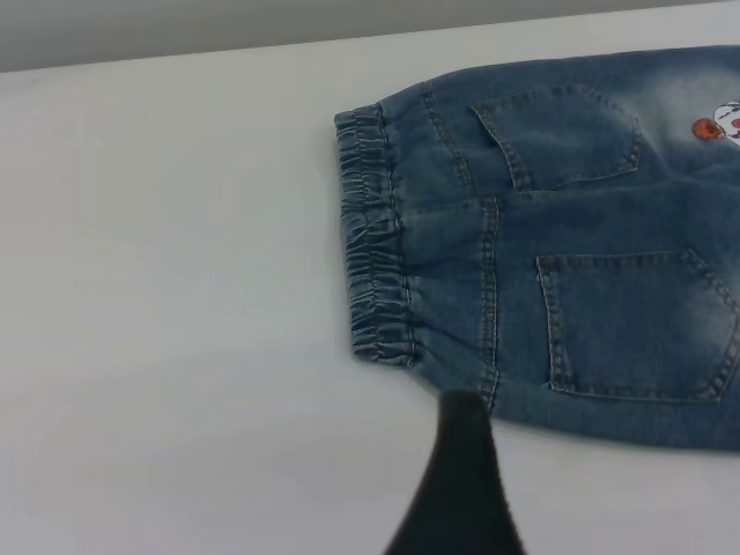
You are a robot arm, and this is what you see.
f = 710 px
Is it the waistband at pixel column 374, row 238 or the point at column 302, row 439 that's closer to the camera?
the point at column 302, row 439

